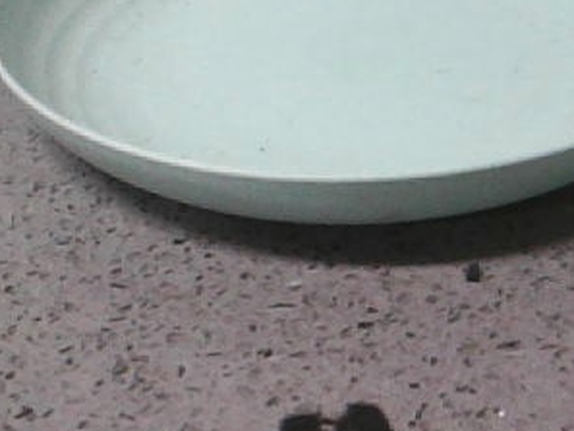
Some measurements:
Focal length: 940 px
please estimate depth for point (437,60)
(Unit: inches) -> 10.6 inches
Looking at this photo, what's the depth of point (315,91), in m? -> 0.261 metres
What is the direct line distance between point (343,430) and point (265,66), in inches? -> 7.1 inches
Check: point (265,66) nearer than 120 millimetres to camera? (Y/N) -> N
